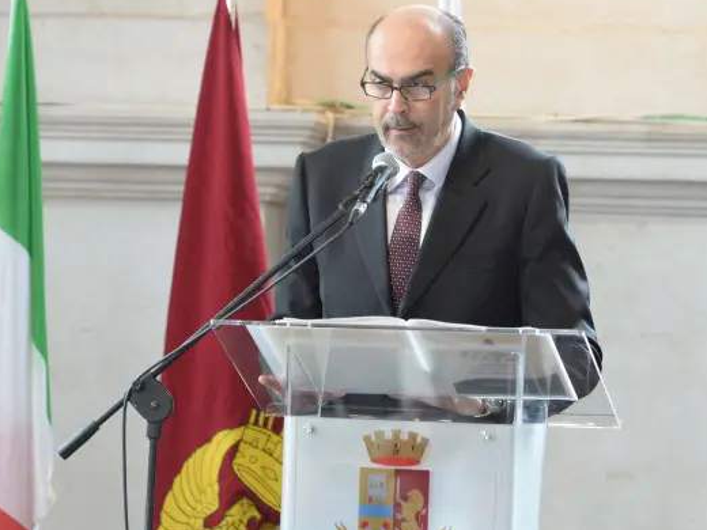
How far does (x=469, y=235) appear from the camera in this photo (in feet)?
19.5

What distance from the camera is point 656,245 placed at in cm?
917

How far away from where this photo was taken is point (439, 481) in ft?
16.2

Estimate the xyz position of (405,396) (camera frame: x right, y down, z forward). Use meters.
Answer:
(0.09, 0.22, 5.03)

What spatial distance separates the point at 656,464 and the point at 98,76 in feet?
6.88

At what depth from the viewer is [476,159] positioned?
6.07m

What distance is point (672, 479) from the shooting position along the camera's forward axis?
30.2 ft

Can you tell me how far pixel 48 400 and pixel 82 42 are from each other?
153 cm

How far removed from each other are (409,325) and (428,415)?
0.45 m

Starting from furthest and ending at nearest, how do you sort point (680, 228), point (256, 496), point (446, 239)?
1. point (680, 228)
2. point (256, 496)
3. point (446, 239)

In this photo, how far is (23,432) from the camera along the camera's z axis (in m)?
7.99

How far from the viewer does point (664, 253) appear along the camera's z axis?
916 cm

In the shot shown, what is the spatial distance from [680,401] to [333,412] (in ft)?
13.9

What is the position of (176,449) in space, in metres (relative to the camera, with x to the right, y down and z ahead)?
(-0.46, 0.48, 7.79)

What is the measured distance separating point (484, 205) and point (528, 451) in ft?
3.60

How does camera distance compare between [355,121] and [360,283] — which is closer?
[360,283]

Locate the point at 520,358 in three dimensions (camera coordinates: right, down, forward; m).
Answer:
(0.27, 0.15, 4.88)

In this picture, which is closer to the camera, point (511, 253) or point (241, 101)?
point (511, 253)

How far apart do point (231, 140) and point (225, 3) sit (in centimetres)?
40

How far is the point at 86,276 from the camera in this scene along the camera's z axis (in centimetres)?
928

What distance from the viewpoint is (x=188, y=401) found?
25.6 ft

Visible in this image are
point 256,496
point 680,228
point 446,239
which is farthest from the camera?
point 680,228

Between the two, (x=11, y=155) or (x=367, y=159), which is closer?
(x=367, y=159)
